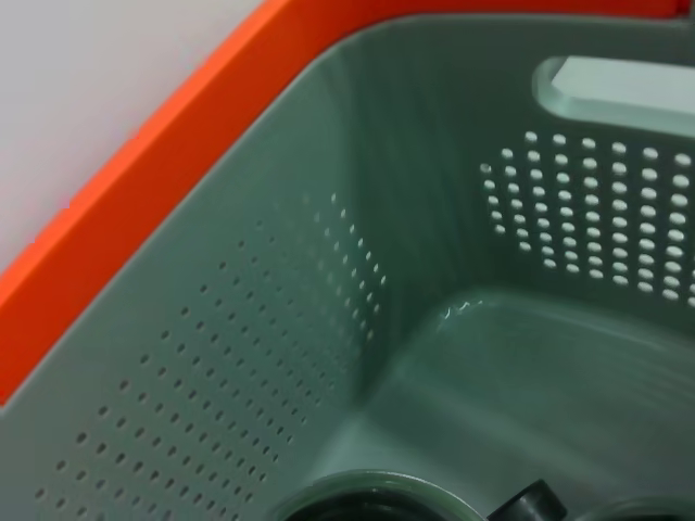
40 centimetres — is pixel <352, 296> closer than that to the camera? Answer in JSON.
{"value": true}
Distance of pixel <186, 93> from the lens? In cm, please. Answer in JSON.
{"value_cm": 19.4}
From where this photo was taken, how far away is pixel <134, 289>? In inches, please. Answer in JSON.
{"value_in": 7.9}
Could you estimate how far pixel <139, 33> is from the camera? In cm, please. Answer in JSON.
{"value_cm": 20.9}
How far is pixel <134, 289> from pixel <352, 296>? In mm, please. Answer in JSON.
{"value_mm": 109}
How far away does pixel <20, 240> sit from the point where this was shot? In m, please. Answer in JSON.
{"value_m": 0.204}
